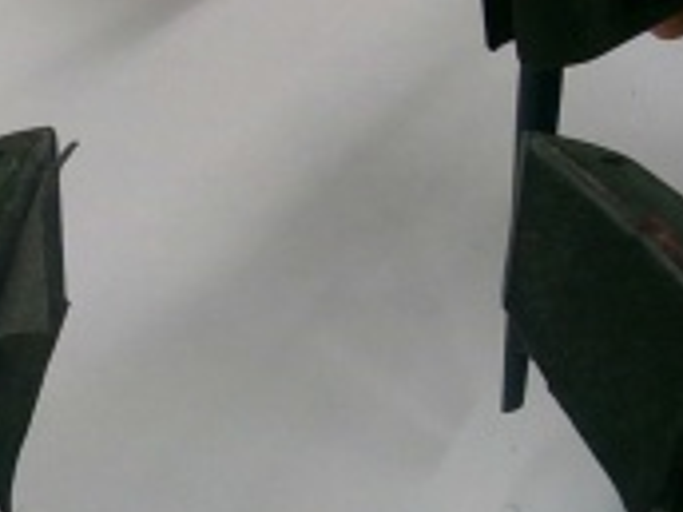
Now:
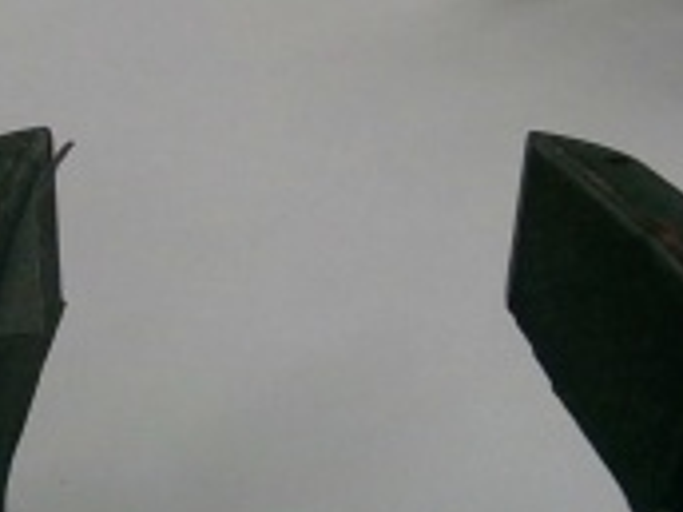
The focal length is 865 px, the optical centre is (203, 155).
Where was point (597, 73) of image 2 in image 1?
[207, 111]
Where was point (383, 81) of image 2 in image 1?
out of view
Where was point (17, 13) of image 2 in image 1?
out of view
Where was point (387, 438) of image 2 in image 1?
out of view
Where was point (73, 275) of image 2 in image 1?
out of view
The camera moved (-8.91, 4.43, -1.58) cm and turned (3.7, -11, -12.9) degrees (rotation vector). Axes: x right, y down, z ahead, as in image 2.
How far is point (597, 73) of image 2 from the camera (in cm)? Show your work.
In image 1: (207, 111)
Lens distortion: small
Without the rotation = (207, 111) rotated by (-3.7, 11, 12.9) degrees = (377, 187)
Shift in x = 377 - 597 = -220 px
Pixels from centre = 377 - 203 = 174 px
Depth = (focal length × move right - pixels from centre × move ahead) / shift = (865 × (-8.91) - 174 × (-1.58)) / (-220) = (-7707.15 - (-274.92)) / (-220) = -7432.23 / (-220) = 33.8 cm
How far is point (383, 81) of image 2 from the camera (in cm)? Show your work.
In image 1: out of view, so can't triangulate
Depth ≈ 30.8 cm
